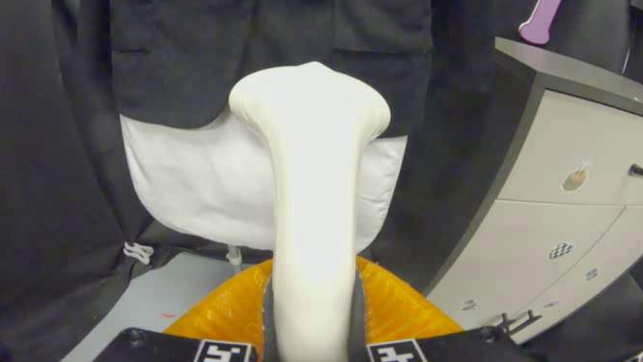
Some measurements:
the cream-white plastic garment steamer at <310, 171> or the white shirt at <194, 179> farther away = The white shirt
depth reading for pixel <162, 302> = 1.139 metres
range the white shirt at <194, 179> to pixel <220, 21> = 0.198 metres
